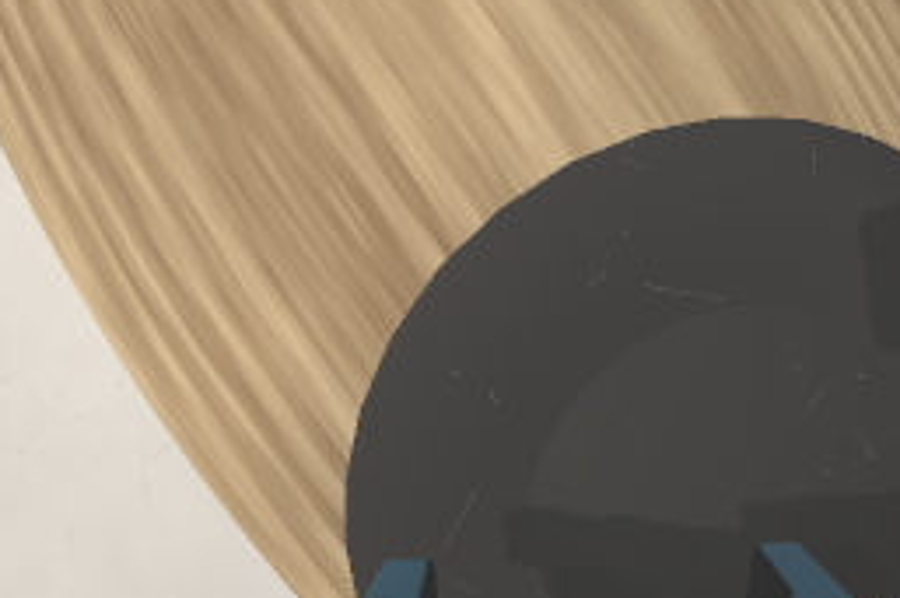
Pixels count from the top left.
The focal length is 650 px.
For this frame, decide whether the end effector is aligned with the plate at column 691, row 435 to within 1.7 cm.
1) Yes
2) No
2
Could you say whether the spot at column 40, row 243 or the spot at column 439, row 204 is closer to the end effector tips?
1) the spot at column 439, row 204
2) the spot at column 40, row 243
1
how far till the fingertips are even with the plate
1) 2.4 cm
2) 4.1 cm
2
